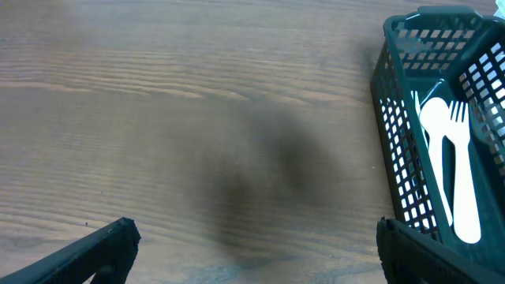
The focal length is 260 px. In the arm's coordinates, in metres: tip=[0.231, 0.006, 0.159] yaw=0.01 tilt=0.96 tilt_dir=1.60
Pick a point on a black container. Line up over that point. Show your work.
Black container: pixel (440, 61)
Spot straight below the gripper: (257, 262)
Error right in the picture ≈ 0.227 m
Error up in the picture ≈ 0.225 m
Picture right, in the arm's axes = (cos(yaw), sin(yaw)) = (cos(0.01), sin(0.01)) = (1.000, 0.010)
Picture up, in the arm's axes = (-sin(yaw), cos(yaw)) = (-0.010, 1.000)
Move = error right × picture right + error up × picture up = 0.227 × (1.000, 0.010) + 0.225 × (-0.010, 1.000) = (0.225, 0.227) m
Target = tip + move = (0.231, 0.006) + (0.225, 0.227) = (0.456, 0.233) m
Distance to move = √(0.225² + 0.227²) = 0.320 m
Lined up to begin with (within 0.02 m)? 0.320 ≥ 0.02, so no
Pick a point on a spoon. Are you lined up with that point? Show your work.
Spoon: pixel (435, 115)
Spot straight below the gripper: (257, 262)
Error right in the picture ≈ 0.216 m
Error up in the picture ≈ 0.161 m
Picture right, in the arm's axes = (cos(yaw), sin(yaw)) = (cos(0.01), sin(0.01)) = (1.000, 0.010)
Picture up, in the arm's axes = (-sin(yaw), cos(yaw)) = (-0.010, 1.000)
Move = error right × picture right + error up × picture up = 0.216 × (1.000, 0.010) + 0.161 × (-0.010, 1.000) = (0.214, 0.163) m
Target = tip + move = (0.231, 0.006) + (0.214, 0.163) = (0.445, 0.169) m
Distance to move = √(0.214² + 0.163²) = 0.269 m
Lined up (within 0.02 m)? 0.269 ≥ 0.02, so no
